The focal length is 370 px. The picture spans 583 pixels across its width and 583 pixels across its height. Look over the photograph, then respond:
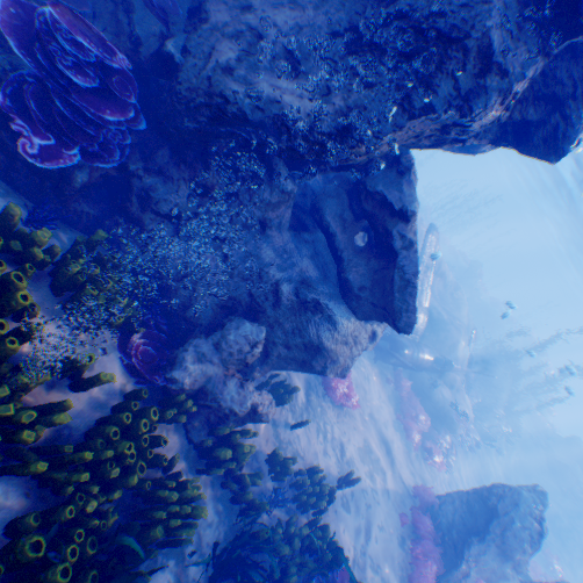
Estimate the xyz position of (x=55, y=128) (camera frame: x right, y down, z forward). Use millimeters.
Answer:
(-3104, -2158, 5161)

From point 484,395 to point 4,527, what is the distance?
88.1 ft

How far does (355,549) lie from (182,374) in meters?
6.62

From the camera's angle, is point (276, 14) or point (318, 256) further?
point (318, 256)

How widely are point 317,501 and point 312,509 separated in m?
0.47

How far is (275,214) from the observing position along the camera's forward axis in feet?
23.0

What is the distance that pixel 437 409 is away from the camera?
18.0m

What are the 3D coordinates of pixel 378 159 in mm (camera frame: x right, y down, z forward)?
(1554, -2334, 6496)

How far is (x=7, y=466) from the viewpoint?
3853mm

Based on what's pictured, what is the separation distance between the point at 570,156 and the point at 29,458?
105 ft

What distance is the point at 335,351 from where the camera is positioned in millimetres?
7574

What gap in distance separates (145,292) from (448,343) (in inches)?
704

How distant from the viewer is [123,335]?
19.3 feet

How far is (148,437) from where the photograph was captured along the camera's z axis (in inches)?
201

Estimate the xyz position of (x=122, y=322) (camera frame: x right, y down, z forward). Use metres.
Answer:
(-2.59, 0.48, 5.96)

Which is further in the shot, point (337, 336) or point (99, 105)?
point (337, 336)

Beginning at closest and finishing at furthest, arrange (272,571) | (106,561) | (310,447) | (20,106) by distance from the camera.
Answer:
(106,561) < (20,106) < (272,571) < (310,447)

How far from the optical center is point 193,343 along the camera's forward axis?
626cm

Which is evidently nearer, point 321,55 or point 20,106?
point 20,106

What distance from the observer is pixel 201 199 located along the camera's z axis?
21.6 feet

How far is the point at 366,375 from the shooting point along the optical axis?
15139 mm

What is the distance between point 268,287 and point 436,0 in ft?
15.9

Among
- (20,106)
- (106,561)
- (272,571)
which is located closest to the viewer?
(106,561)
